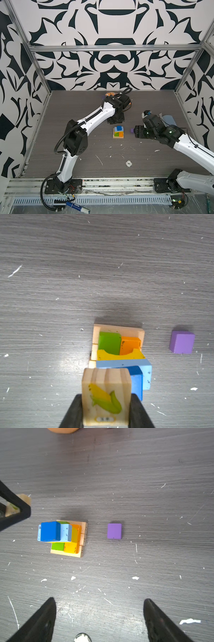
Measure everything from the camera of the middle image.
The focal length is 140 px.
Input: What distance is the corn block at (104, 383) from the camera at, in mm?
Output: About 78 millimetres.
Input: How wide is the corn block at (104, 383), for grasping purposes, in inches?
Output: About 1 inch.
